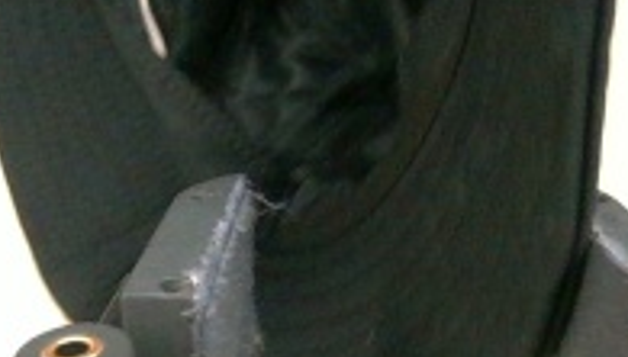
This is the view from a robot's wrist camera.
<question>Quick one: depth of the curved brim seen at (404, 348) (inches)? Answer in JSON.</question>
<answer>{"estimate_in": 4.2}</answer>
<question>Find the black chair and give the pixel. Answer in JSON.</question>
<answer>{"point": null}</answer>
